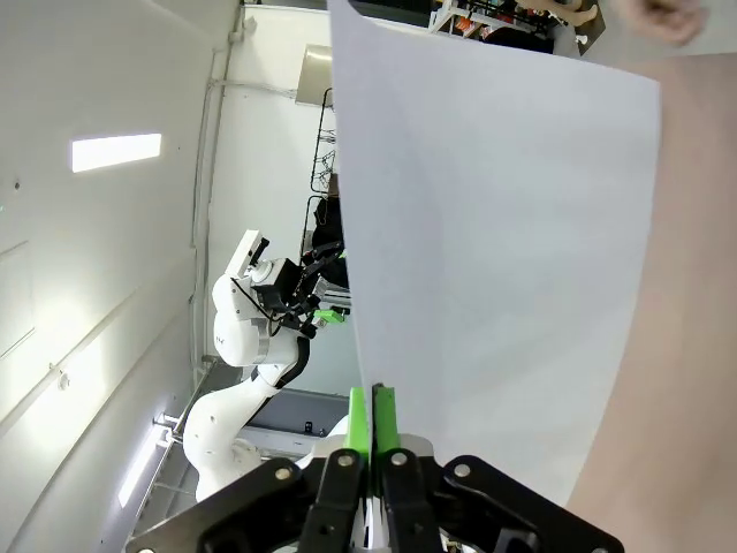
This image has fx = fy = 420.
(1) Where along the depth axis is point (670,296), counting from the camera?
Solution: About 32 cm.
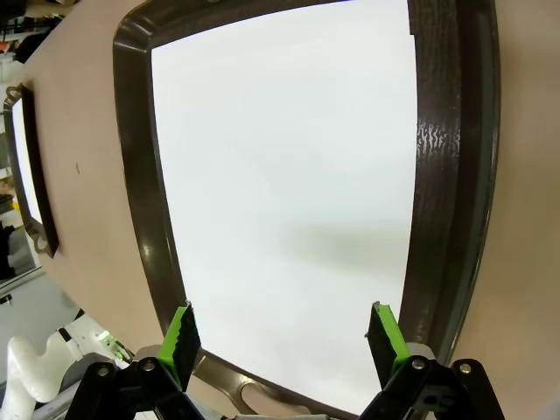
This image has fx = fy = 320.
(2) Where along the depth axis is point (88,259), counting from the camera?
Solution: About 48 cm.
